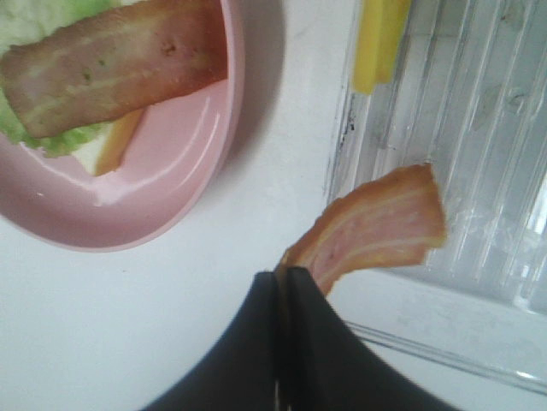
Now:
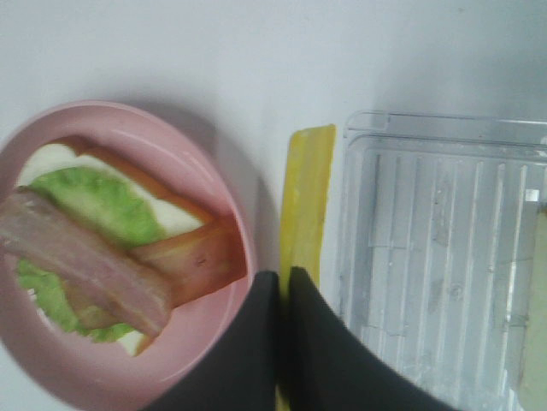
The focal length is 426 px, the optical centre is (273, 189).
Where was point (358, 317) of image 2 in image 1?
[375, 136]
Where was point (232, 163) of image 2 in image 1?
out of view
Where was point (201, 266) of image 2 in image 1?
[169, 56]
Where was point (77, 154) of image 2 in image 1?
out of view
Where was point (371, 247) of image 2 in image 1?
[405, 37]
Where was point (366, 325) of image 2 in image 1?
[384, 147]
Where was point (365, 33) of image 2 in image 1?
out of view
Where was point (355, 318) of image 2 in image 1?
[371, 139]
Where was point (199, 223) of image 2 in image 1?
out of view
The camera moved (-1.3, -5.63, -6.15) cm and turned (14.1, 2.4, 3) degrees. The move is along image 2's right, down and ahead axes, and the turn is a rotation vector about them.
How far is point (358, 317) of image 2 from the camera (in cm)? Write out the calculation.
Match in image 1: (375, 136)
Lens distortion: small
With the camera's turn undone = (375, 136) rotated by (-14.1, -2.4, -3) degrees = (356, 237)
Parallax in y = 237 - 317 = -80 px
Pixels from centre = 237 - 189 = 48 px
Depth = (focal length * move down - pixels from centre * move ahead) / parallax = (426 * (-5.63) - 48 * (-6.15)) / (-80) = (-2398.38 - (-295.2)) / (-80) = -2103.18 / (-80) = 26.3 cm
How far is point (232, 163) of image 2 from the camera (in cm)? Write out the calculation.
Match in image 1: out of view, so can't triangulate
Depth by eye ~ 27.6 cm
